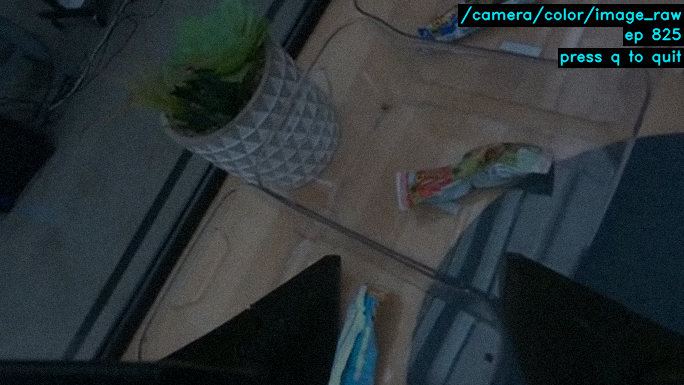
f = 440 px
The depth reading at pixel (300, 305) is 7 centimetres.
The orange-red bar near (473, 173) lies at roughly 36 centimetres from the camera.
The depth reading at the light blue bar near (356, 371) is 34 centimetres.
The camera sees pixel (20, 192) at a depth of 253 centimetres.
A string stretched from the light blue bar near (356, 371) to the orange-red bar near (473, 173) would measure 19 centimetres.
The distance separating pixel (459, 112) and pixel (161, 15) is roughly 264 centimetres.
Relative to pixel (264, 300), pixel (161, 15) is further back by 252 centimetres.
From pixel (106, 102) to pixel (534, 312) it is 284 centimetres.
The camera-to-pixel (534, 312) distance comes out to 8 centimetres.
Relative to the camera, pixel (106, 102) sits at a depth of 252 centimetres.
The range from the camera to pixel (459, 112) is 42 centimetres.
